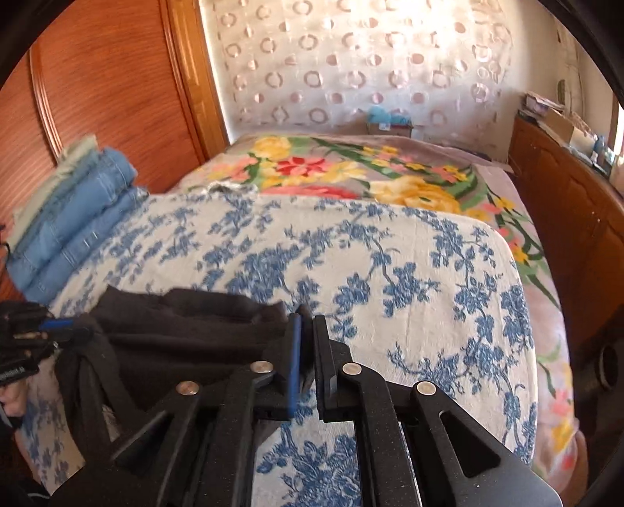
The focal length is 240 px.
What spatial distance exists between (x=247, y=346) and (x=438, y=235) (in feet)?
0.622

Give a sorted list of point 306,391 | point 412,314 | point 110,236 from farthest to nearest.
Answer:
point 110,236
point 412,314
point 306,391

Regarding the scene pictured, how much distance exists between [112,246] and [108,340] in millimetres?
189

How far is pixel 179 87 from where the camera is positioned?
33.07 inches

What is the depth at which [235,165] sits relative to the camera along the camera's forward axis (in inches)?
38.06

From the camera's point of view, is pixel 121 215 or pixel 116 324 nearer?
pixel 116 324

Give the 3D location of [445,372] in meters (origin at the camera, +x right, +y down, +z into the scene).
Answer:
(0.089, 0.072, 0.122)

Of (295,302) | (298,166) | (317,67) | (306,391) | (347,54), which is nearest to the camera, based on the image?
(306,391)

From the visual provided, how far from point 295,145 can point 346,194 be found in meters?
0.485

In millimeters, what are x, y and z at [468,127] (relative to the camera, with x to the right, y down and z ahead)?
(1191, -954, 1258)

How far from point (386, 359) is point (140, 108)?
117.3 centimetres

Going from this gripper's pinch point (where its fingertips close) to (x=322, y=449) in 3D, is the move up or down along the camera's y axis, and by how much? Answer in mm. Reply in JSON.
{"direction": "down", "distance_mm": 70}

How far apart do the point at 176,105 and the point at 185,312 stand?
3.885 ft

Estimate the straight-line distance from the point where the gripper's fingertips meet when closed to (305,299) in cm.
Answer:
4.7

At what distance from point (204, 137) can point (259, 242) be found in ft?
4.058

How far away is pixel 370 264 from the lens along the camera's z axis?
19.0 centimetres

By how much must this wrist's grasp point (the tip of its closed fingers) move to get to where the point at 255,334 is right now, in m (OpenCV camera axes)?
(-0.033, 0.012, 0.016)

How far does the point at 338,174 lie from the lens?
0.850m

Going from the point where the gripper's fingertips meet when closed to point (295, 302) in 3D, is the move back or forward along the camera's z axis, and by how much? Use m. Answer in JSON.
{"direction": "forward", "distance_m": 0.046}

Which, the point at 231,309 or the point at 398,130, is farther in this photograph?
the point at 398,130

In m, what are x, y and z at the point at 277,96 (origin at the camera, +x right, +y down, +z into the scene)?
(-0.224, -1.308, 1.622)

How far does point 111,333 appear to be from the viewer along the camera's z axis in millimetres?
147

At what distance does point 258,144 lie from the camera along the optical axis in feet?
3.591

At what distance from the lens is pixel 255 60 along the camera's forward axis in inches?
55.21

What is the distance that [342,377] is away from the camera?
0.075 metres

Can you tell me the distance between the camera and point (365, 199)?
2.388ft
